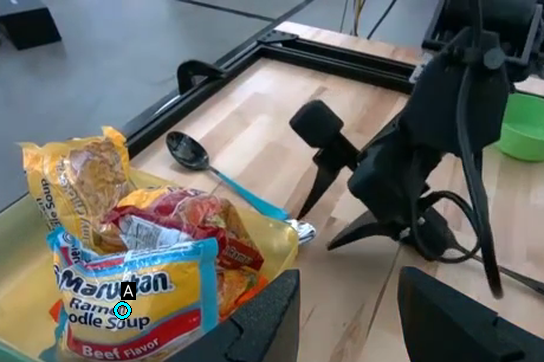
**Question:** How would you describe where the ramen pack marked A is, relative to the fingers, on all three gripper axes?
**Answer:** Left 133 millimetres, down 84 millimetres and forward 111 millimetres.

